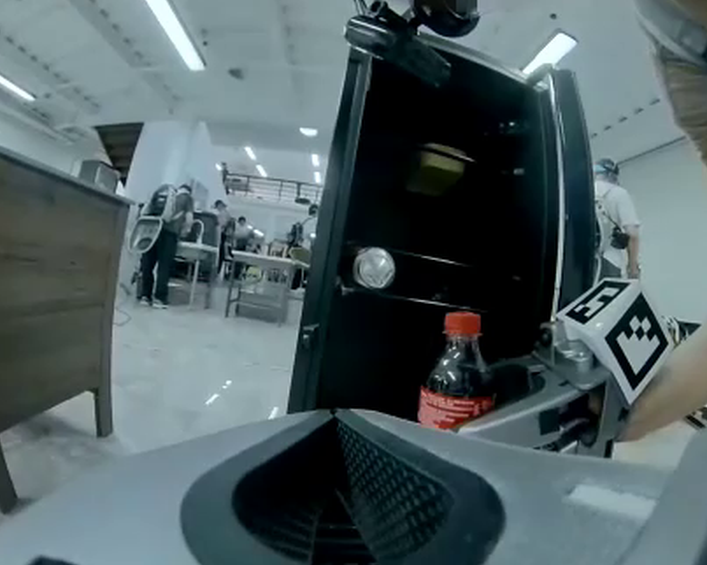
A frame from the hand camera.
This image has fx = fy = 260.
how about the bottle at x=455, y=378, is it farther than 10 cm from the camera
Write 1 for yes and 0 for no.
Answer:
1
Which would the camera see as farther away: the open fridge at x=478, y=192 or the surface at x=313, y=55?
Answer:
surface at x=313, y=55
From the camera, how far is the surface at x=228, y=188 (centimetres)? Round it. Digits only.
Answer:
389
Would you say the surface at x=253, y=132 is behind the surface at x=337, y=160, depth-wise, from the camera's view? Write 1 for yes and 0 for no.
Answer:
1
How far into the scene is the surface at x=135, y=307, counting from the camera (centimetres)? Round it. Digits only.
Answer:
236
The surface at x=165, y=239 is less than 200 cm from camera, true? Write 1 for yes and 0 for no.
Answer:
0
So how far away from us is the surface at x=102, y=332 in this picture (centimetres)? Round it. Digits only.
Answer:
59
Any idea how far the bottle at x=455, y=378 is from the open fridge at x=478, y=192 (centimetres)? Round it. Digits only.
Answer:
47
